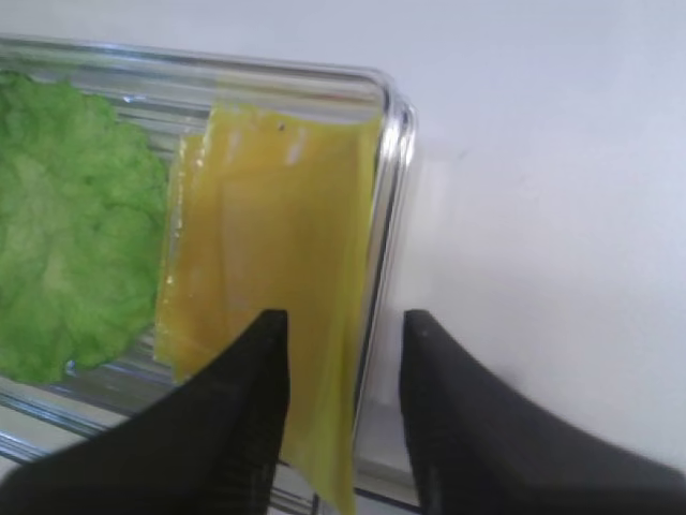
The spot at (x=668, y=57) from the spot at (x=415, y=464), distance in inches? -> 6.1 inches.
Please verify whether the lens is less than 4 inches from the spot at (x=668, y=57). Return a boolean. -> False
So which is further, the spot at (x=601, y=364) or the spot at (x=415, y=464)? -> The spot at (x=601, y=364).
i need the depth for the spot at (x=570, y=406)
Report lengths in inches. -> 7.2 inches.
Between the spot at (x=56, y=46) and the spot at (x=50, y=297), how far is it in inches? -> 3.9 inches.
